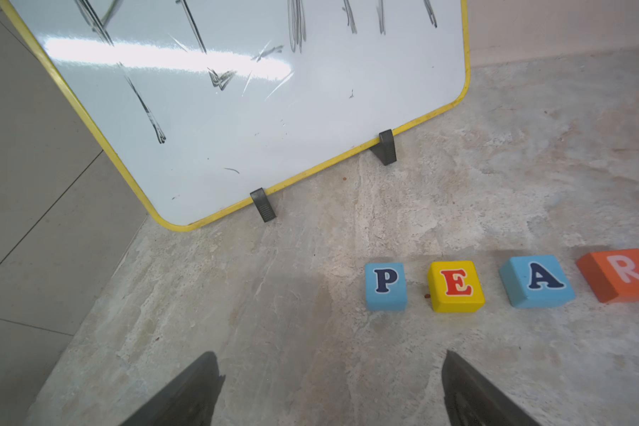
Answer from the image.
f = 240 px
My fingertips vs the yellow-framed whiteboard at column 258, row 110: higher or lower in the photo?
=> lower
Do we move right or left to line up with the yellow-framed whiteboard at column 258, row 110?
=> left
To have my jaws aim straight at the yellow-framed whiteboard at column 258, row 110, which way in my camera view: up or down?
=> up
